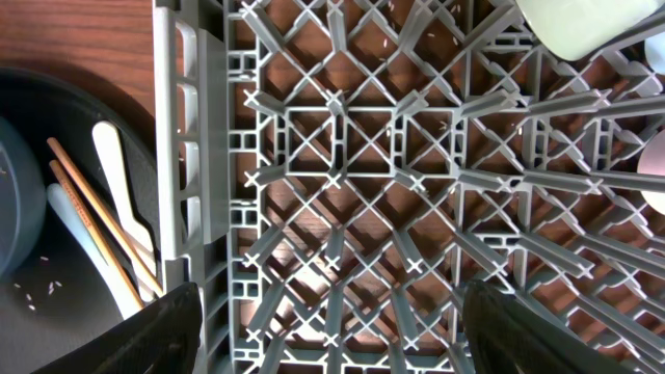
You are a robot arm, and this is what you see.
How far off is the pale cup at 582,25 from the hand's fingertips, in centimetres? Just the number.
20.5

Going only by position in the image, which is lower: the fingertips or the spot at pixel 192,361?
The spot at pixel 192,361

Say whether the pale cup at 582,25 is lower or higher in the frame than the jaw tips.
Higher

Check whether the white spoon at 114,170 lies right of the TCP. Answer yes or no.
No

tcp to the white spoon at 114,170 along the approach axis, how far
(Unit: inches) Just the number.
8.3

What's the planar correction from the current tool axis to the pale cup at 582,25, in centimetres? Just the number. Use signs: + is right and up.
[13.7, 7.5]

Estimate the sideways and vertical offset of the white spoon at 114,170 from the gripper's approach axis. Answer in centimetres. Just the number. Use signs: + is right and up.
[-19.8, -4.4]

